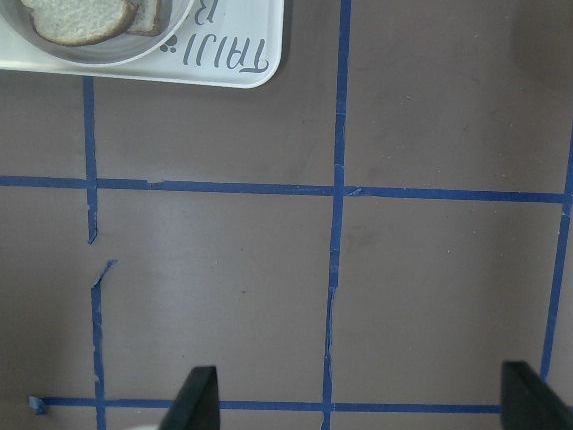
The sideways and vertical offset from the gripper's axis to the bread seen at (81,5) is 220 mm to the left and 203 mm up.
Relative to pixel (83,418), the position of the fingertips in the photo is higher.
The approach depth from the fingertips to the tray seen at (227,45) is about 301 mm.
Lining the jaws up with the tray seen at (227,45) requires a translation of 102 mm to the left and 177 mm up.
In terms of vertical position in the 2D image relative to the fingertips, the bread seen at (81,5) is further up.
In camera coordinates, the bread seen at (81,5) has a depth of 399 mm.
